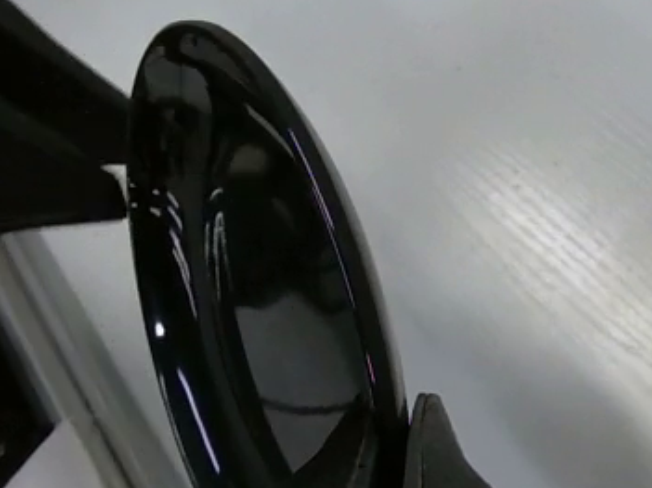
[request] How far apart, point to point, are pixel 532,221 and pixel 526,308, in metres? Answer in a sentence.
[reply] The vector from pixel 532,221 to pixel 526,308 has a length of 0.042m.
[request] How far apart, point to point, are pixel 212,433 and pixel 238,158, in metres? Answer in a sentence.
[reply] The vector from pixel 212,433 to pixel 238,158 has a length of 0.078m.
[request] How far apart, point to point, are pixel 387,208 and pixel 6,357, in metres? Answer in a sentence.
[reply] The vector from pixel 387,208 to pixel 6,357 has a length of 0.282m.
